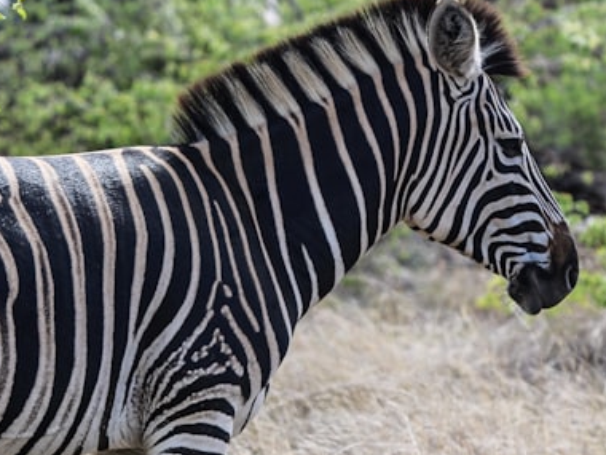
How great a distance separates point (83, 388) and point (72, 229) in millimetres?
538

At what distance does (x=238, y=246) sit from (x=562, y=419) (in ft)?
19.2

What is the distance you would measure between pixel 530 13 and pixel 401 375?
10.0 metres

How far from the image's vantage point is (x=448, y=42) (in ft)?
39.3

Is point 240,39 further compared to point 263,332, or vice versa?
point 240,39

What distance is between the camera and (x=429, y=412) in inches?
678

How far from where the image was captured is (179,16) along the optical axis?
27.0 metres

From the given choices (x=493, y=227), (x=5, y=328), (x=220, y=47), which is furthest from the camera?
(x=220, y=47)

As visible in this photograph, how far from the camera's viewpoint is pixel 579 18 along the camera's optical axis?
25.4 m

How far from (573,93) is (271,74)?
45.7 ft

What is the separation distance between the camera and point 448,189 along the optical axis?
12269mm

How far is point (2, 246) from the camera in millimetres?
10315

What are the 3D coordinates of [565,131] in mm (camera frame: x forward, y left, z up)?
(26483, -2164, 788)

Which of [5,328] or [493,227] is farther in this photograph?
[493,227]

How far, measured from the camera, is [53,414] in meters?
10.7

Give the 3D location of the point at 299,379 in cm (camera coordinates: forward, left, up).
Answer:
(1891, 2, -90)

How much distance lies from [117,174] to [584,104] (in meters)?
14.5

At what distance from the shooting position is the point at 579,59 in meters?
22.9

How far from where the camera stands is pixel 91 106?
25.5 metres

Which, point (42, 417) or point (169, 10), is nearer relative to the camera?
point (42, 417)

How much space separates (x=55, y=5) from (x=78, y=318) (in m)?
18.4

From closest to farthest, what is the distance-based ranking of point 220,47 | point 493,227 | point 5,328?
point 5,328 → point 493,227 → point 220,47

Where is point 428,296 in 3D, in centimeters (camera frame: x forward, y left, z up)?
(2400, -94, -51)
